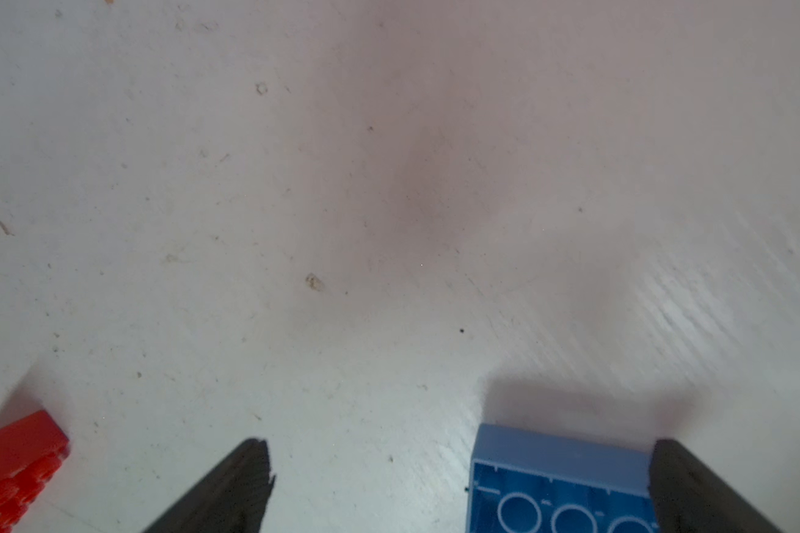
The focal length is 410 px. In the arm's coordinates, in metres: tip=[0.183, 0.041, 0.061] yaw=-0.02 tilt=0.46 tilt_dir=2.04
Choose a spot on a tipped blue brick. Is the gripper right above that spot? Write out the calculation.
Tipped blue brick: at (559, 502)
Where the gripper would land: (484, 370)
Error right in the image ≈ 0.025 m
Error up in the image ≈ -0.027 m
Image right, in the arm's axes = (cos(yaw), sin(yaw)) = (cos(-0.02), sin(-0.02)) = (1.000, -0.020)
Image up, in the arm's axes = (-sin(yaw), cos(yaw)) = (0.020, 1.000)
Move = error right · image right + error up · image up = 0.025 · (1.000, -0.020) + (-0.027) · (0.020, 1.000) = (0.024, -0.028) m
Goal = tip + move = (0.183, 0.041) + (0.024, -0.028) = (0.207, 0.013) m
Distance to move = √(0.024² + (-0.028)²) = 0.037 m
Lined up (within 0.02 m)? 0.037 ≥ 0.02, so no
